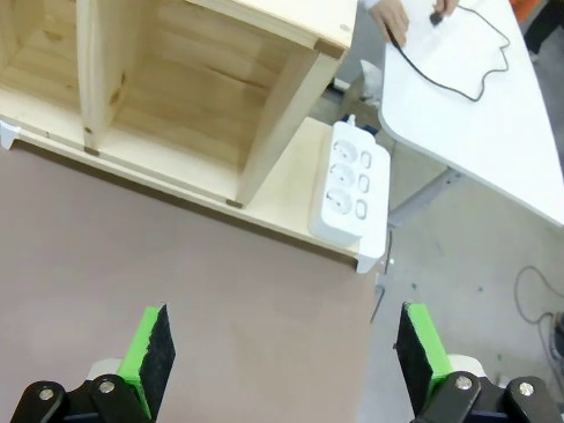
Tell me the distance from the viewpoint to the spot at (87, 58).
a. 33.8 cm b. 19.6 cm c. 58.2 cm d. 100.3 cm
a.

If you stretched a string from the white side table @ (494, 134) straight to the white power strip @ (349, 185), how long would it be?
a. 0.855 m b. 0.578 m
b.

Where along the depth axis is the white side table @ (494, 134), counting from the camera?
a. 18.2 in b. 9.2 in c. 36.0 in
c.

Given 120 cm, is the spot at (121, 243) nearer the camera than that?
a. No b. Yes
b.

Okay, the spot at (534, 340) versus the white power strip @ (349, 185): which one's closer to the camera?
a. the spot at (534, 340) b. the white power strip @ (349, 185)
b.

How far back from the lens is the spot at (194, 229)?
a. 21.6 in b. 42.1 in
a.

